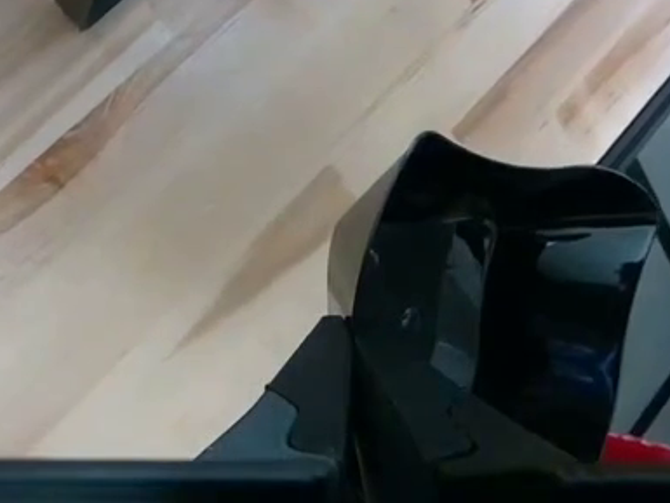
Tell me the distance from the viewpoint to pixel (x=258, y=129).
About 10.7 inches.
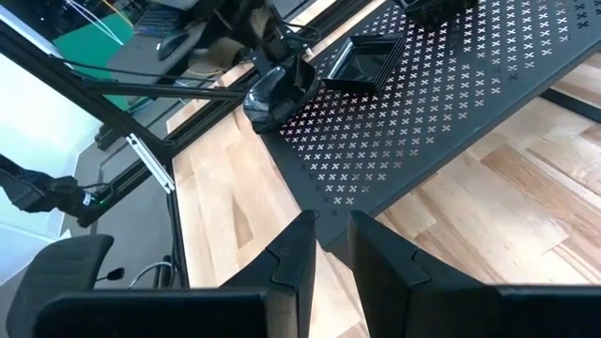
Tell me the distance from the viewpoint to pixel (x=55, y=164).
About 117.5 inches.
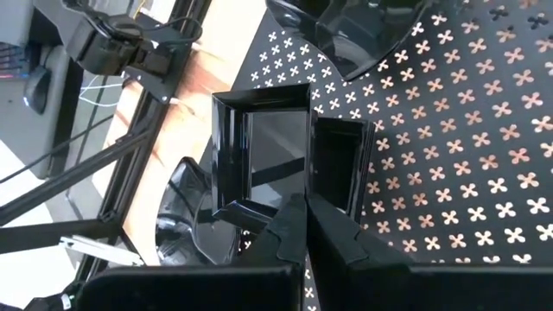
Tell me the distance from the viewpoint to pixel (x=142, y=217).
About 22.2 inches.
